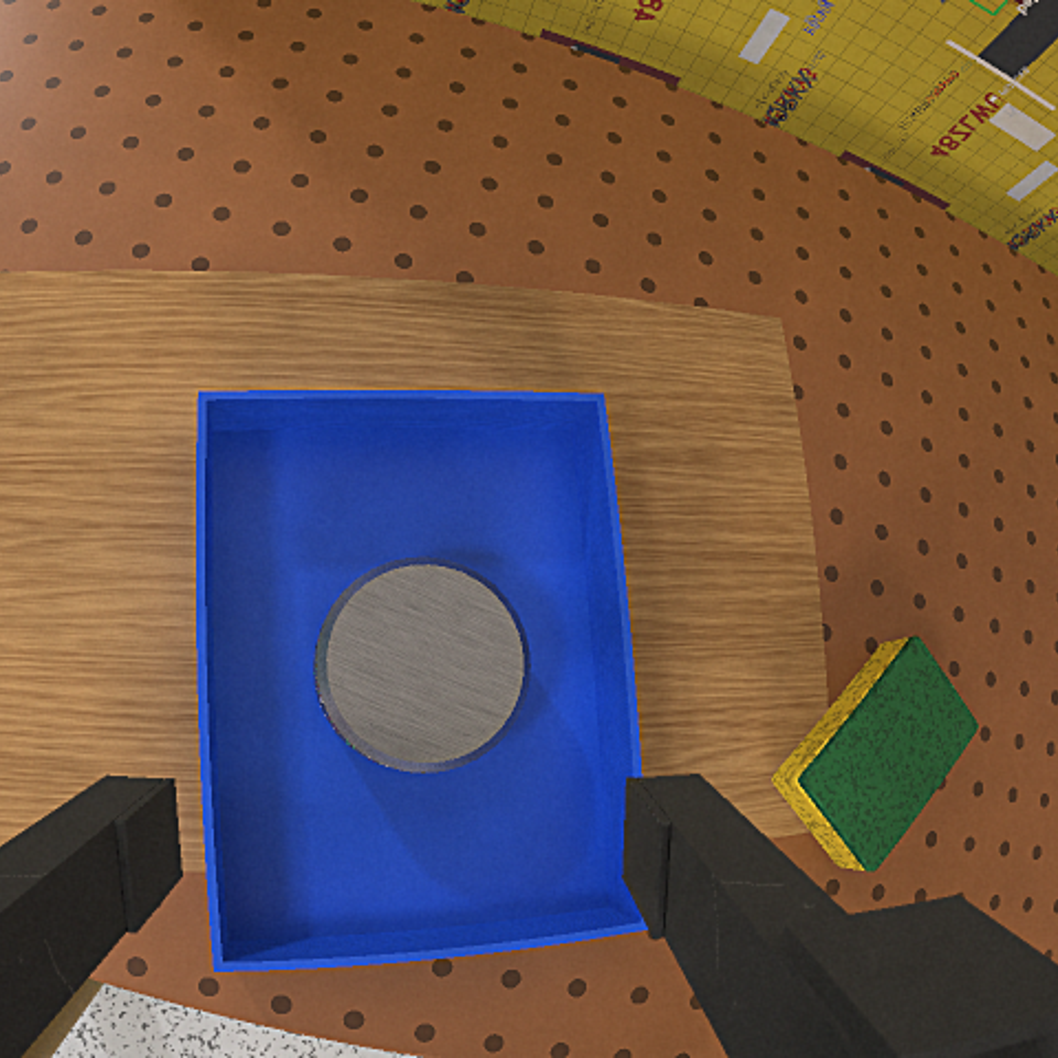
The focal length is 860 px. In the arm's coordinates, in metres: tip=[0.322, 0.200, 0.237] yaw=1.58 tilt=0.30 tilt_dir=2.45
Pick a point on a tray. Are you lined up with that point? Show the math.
Tray: pixel (347, 818)
Where the gripper would land: (332, 778)
Error right in the image ≈ 0.006 m
Error up in the image ≈ -0.016 m
Image right, in the arm's axes = (cos(yaw), sin(yaw)) = (cos(1.58), sin(1.58)) = (-0.009, 1.000)
Image up, in the arm's axes = (-sin(yaw), cos(yaw)) = (-1.000, -0.009)
Move = error right × image right + error up × image up = 0.006 × (-0.009, 1.000) + (-0.016) × (-1.000, -0.009) = (0.016, 0.006) m
Target = tip + move = (0.322, 0.200) + (0.016, 0.006) = (0.338, 0.206) m
Length of the move = √(0.016² + 0.006²) = 0.017 m
Lined up (within 0.02 m)? 0.017 < 0.02, so yes
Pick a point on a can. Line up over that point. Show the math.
Can: pixel (422, 664)
Where the gripper would land: (332, 778)
Error right in the image ≈ 0.032 m
Error up in the image ≈ 0.046 m
Image right, in the arm's axes = (cos(yaw), sin(yaw)) = (cos(1.58), sin(1.58)) = (-0.009, 1.000)
Image up, in the arm's axes = (-sin(yaw), cos(yaw)) = (-1.000, -0.009)
Move = error right × image right + error up × image up = 0.032 × (-0.009, 1.000) + 0.046 × (-1.000, -0.009) = (-0.046, 0.032) m
Target = tip + move = (0.322, 0.200) + (-0.046, 0.032) = (0.276, 0.232) m
Length of the move = √((-0.046)² + 0.032²) = 0.056 m
Already lined up (within 0.02 m)? 0.056 ≥ 0.02, so no
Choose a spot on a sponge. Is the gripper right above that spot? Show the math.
Sponge: pixel (878, 754)
Where the gripper would land: (332, 778)
Error right in the image ≈ 0.251 m
Error up in the image ≈ -0.001 m
Image right, in the arm's axes = (cos(yaw), sin(yaw)) = (cos(1.58), sin(1.58)) = (-0.009, 1.000)
Image up, in the arm's axes = (-sin(yaw), cos(yaw)) = (-1.000, -0.009)
Move = error right × image right + error up × image up = 0.251 × (-0.009, 1.000) + (-0.001) × (-1.000, -0.009) = (-0.001, 0.251) m
Target = tip + move = (0.322, 0.200) + (-0.001, 0.251) = (0.321, 0.451) m
Length of the move = √((-0.001)² + 0.251²) = 0.251 m
Lined up (within 0.02 m)? 0.251 ≥ 0.02, so no
